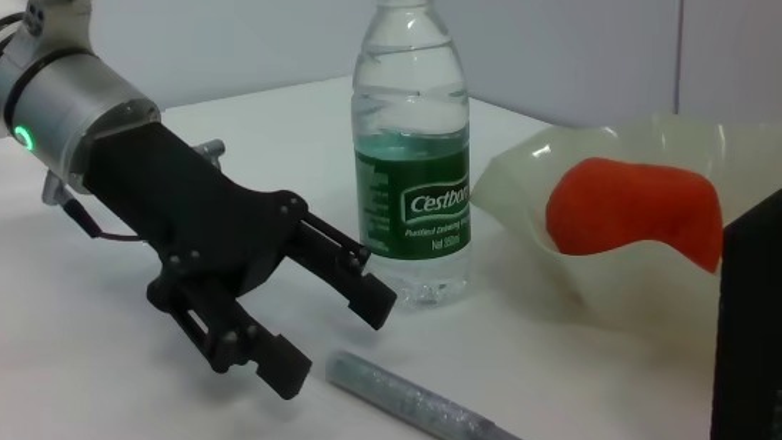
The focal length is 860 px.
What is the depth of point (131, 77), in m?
0.88
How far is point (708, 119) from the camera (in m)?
0.60
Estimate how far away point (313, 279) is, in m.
0.49
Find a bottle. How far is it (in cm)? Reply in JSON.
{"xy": [408, 107], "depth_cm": 41.5}
